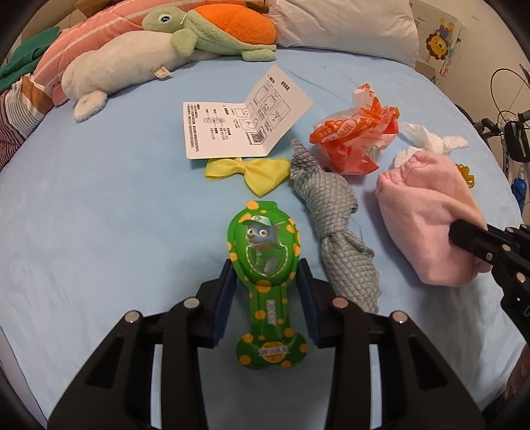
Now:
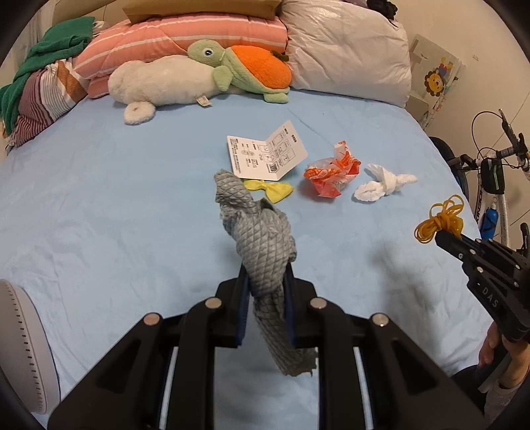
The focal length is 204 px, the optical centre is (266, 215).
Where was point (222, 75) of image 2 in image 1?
[183, 39]
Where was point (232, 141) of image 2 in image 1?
[190, 108]
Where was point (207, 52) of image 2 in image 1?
[164, 18]
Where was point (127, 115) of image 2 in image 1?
[76, 111]
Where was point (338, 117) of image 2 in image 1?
[344, 71]
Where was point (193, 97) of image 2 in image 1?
[149, 71]
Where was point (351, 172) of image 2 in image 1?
[389, 131]
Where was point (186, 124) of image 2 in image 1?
[138, 103]
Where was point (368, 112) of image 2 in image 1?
[378, 68]
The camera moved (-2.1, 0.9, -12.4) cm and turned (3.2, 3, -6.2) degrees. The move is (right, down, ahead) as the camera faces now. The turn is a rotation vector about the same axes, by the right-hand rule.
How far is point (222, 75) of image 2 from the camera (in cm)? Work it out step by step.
Match in image 1: (183, 39)
Lens distortion: too large to triangulate
Depth ≈ 34.3 cm
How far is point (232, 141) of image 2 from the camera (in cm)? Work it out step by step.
Match in image 1: (190, 108)
Lens distortion: too large to triangulate
Depth ≈ 30.0 cm
